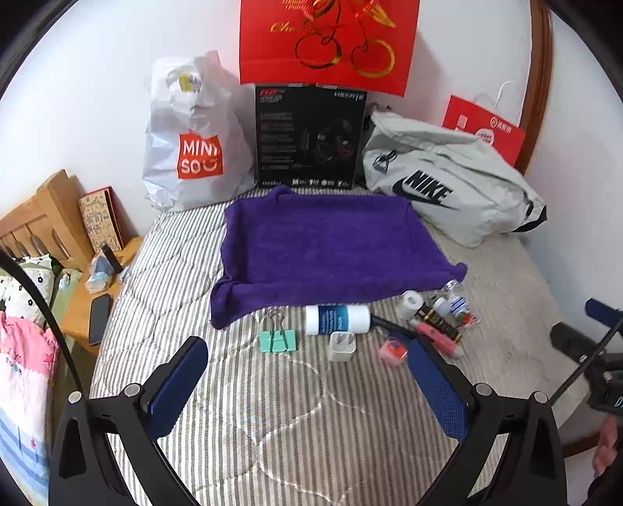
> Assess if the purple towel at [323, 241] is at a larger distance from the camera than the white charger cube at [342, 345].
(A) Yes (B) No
(A) Yes
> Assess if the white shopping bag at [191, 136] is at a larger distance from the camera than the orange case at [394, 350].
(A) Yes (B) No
(A) Yes
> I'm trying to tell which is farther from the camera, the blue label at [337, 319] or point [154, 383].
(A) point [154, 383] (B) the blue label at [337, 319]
(B) the blue label at [337, 319]
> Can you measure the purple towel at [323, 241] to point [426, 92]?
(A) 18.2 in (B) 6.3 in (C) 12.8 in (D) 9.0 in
(A) 18.2 in
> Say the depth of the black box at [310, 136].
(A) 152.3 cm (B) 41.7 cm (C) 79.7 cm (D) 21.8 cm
(B) 41.7 cm
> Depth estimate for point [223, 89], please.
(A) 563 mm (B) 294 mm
(B) 294 mm
